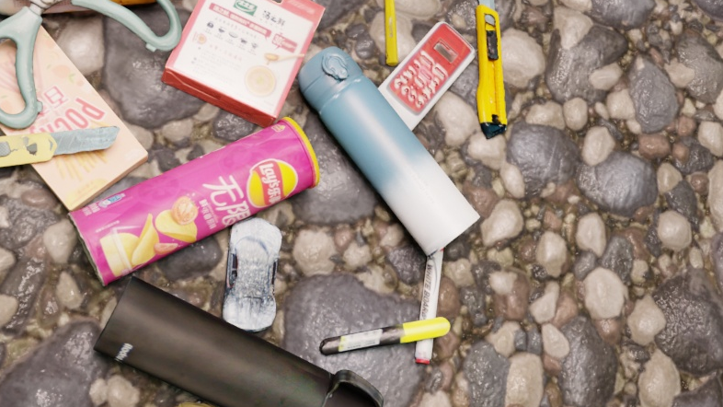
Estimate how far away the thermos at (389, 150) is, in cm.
81.1
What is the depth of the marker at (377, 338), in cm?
79.1
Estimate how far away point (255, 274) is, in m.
0.75
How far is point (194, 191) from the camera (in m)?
0.71
